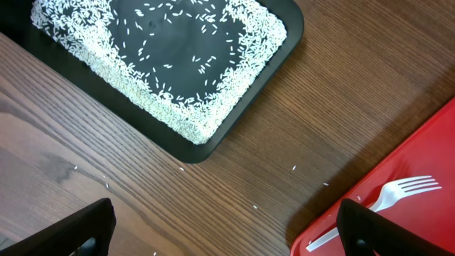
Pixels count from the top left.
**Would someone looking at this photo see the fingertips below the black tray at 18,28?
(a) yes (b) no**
(a) yes

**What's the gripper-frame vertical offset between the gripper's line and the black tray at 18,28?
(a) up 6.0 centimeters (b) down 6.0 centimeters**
(a) up 6.0 centimeters

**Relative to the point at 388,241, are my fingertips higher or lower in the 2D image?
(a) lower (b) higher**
(b) higher

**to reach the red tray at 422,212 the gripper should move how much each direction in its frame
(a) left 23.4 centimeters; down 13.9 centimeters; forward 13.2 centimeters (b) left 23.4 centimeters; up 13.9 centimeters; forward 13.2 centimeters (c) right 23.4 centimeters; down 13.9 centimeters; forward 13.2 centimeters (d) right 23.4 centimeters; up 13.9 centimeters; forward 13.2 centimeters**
(c) right 23.4 centimeters; down 13.9 centimeters; forward 13.2 centimeters

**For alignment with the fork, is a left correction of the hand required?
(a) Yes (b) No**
(b) No

